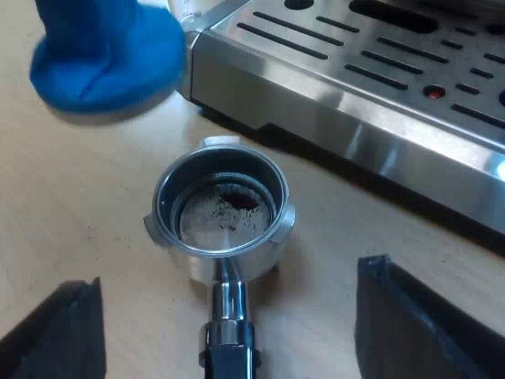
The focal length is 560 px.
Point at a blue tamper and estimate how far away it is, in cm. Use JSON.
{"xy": [106, 54], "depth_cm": 16.5}
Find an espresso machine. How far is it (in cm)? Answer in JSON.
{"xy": [358, 72], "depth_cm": 30.7}
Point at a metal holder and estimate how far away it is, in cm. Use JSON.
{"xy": [221, 210], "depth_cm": 26.1}
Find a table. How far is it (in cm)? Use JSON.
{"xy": [1, 210], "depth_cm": 34.2}
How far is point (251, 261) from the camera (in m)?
0.233
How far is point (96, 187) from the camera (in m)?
0.346
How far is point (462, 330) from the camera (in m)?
0.083
